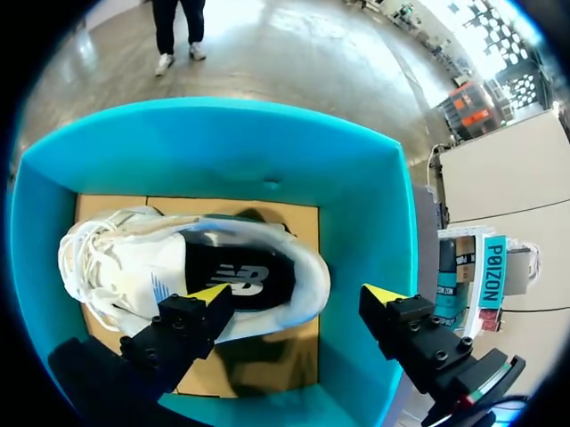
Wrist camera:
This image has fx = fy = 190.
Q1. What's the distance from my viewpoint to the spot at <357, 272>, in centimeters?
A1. 15.7 cm, roughly.

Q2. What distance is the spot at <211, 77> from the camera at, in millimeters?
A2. 982 mm or so.

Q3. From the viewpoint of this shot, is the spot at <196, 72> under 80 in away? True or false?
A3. true

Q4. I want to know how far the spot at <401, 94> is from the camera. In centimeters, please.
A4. 181.8 cm or so.

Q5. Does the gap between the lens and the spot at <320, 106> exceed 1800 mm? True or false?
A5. false

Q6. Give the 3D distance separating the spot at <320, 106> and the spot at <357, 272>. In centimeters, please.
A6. Around 144.0 cm, point to point.

